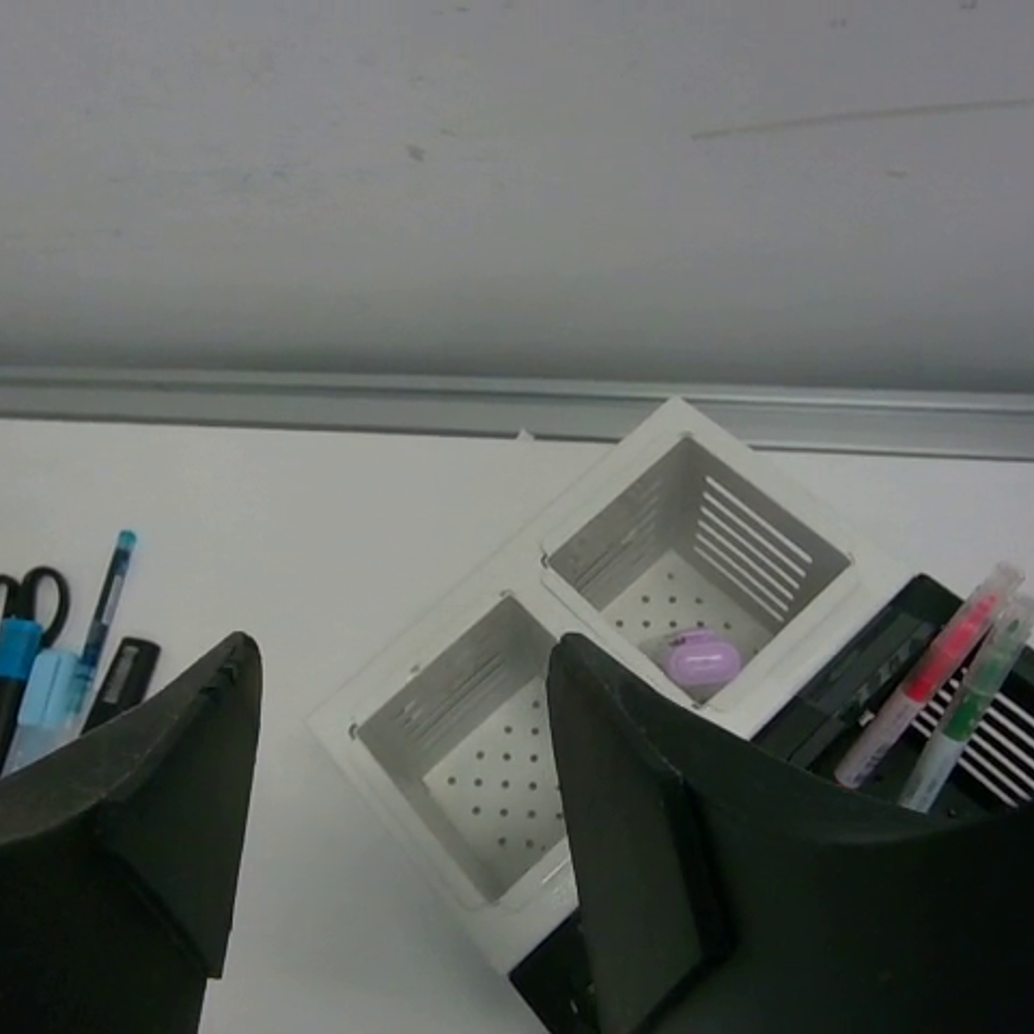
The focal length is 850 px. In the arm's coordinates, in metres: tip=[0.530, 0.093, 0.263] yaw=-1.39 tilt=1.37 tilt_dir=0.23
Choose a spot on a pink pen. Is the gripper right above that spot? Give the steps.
Pink pen: pixel (961, 634)
Going straight down, the gripper lands at: (540, 860)
Offset right in the image ~ 0.144 m
Offset up in the image ~ 0.044 m
Image right, in the arm's axes = (cos(yaw), sin(yaw)) = (cos(-1.39), sin(-1.39)) = (0.180, -0.984)
Image up, in the arm's axes = (-sin(yaw), cos(yaw)) = (0.984, 0.180)
Move = offset right * image right + offset up * image up = 0.144 * (0.180, -0.984) + 0.044 * (0.984, 0.180) = (0.069, -0.134) m
New position = tip + move = (0.530, 0.093) + (0.069, -0.134) = (0.599, -0.041) m
Distance to move = sqrt(0.069**2 + (-0.134)**2) = 0.151 m
Lined up (within 0.02 m)? 0.151 >= 0.02, so no
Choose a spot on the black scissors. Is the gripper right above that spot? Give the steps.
Black scissors: pixel (20, 593)
Going straight down, the gripper lands at: (540, 860)
Offset right in the image ~ -0.298 m
Offset up in the image ~ 0.161 m
Image right, in the arm's axes = (cos(yaw), sin(yaw)) = (cos(-1.39), sin(-1.39)) = (0.180, -0.984)
Image up, in the arm's axes = (-sin(yaw), cos(yaw)) = (0.984, 0.180)
Move = offset right * image right + offset up * image up = -0.298 * (0.180, -0.984) + 0.161 * (0.984, 0.180) = (0.105, 0.322) m
New position = tip + move = (0.530, 0.093) + (0.105, 0.322) = (0.635, 0.415) m
Distance to move = sqrt(0.105**2 + 0.322**2) = 0.339 m
Lined up (within 0.02 m)? 0.339 >= 0.02, so no
